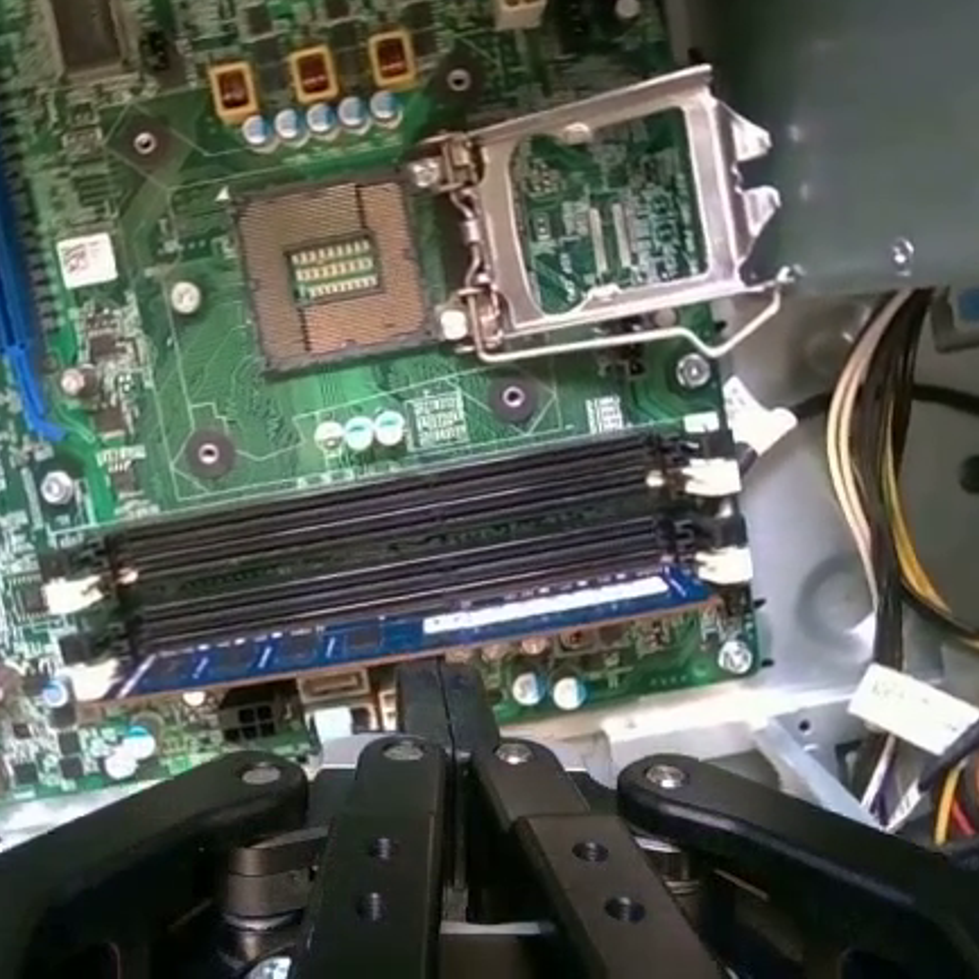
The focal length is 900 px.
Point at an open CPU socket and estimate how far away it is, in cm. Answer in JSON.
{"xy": [331, 274], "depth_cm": 21.2}
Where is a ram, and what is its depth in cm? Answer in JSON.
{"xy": [419, 636], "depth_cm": 19.6}
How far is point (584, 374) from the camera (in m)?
0.214
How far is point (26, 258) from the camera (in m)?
0.213
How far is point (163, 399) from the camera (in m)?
0.217
